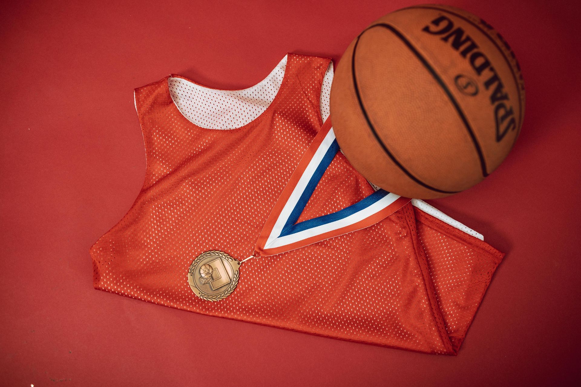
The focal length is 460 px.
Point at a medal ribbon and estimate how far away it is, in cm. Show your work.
Location: (300, 195)
Endpoints: (244, 260), (380, 189)
Apparent size = sqrt((380 - 244)^2 + (260 - 189)^2) = 153 px
Real size: about 22.1 cm
Depth = focal length * real size / apparent size = 460 * 22.1 / 153 = 66.4 cm
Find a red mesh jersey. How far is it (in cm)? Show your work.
Location: (236, 202)
Endpoints: (146, 152), (471, 315)
Apparent size = sqrt((471 - 146)^2 + (315 - 152)^2) = 364 px
Real size: about 53.2 cm
Depth = focal length * real size / apparent size = 460 * 53.2 / 364 = 67.2 cm
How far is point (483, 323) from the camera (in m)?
0.708
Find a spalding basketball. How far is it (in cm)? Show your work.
Location: (426, 101)
Endpoints: (351, 162), (503, 40)
Apparent size = sqrt((503 - 351)^2 + (162 - 40)^2) = 195 px
Real size: about 21.2 cm
Depth = focal length * real size / apparent size = 460 * 21.2 / 195 = 50.0 cm
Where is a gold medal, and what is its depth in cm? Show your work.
Location: (214, 275)
Endpoints: (192, 289), (239, 260)
Apparent size = sqrt((239 - 192)^2 + (289 - 260)^2) = 55 px
Real size: about 7.9 cm
Depth = focal length * real size / apparent size = 460 * 7.9 / 55 = 66.1 cm
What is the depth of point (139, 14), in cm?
75.5
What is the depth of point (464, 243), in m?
0.678
